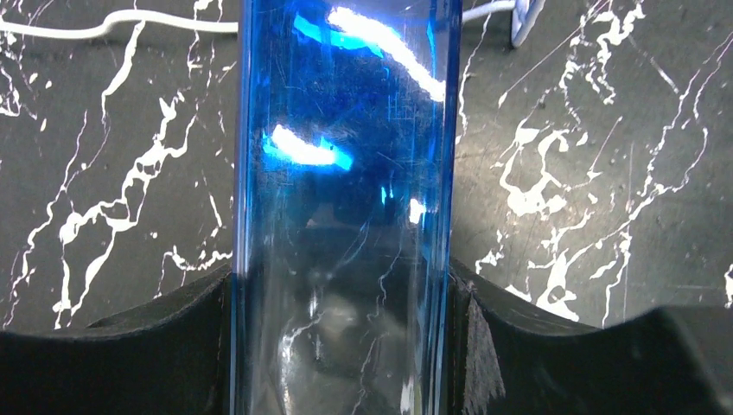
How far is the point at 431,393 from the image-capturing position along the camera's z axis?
0.11m

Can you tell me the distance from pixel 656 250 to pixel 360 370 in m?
0.14

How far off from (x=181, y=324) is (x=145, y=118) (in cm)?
17.4

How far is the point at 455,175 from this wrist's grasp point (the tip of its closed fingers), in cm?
6.6

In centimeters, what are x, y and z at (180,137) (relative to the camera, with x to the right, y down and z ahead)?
(-10.2, -4.1, 20.4)

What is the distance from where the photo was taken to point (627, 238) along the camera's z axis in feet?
0.54

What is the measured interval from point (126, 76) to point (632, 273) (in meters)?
0.28

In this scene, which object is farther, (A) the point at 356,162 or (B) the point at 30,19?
(B) the point at 30,19

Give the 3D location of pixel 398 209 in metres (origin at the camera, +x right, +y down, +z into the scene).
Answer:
(0.009, -0.001, 0.102)

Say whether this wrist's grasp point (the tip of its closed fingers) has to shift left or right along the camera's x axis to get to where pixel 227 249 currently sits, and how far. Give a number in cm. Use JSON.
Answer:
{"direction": "left", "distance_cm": 6.7}

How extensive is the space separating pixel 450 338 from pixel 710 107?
15.3 centimetres

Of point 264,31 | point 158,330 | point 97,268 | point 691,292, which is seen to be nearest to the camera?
point 158,330

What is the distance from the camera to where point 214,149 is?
20.0cm

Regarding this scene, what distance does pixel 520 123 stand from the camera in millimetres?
171

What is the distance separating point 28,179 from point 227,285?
21.1cm

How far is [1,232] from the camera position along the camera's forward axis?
231 millimetres

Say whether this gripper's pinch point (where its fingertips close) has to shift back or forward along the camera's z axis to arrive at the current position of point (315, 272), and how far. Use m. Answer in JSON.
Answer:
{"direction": "back", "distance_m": 0.046}

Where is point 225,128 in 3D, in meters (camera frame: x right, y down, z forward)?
(-0.076, -0.044, 0.199)

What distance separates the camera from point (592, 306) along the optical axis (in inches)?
6.62

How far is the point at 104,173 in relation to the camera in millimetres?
215

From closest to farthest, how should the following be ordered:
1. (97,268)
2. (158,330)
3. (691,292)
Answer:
(158,330) → (691,292) → (97,268)

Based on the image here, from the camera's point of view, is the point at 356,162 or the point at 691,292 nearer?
the point at 356,162

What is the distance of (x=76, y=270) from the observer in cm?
22.2

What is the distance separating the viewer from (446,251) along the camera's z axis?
10.6 cm

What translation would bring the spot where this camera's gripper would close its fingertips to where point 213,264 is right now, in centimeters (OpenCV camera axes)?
(-7.6, 1.2, 5.5)

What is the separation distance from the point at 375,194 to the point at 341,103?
0.085 ft

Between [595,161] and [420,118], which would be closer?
[420,118]
